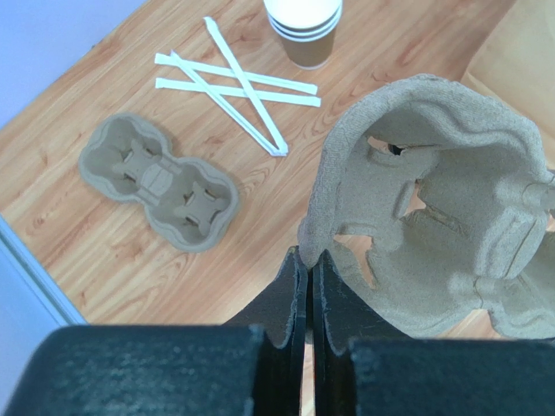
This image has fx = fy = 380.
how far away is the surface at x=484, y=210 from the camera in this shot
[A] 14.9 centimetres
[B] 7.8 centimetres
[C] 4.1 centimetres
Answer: A
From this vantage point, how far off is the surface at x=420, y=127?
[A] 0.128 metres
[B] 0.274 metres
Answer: A
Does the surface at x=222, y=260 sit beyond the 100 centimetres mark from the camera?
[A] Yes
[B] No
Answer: B
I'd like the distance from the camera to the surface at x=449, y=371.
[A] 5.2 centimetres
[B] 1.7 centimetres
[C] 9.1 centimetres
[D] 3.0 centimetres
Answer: D
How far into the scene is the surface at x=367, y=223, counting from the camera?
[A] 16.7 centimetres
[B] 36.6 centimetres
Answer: A
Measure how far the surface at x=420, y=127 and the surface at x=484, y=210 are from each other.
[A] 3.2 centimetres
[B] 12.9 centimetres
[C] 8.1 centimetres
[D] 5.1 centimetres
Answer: D
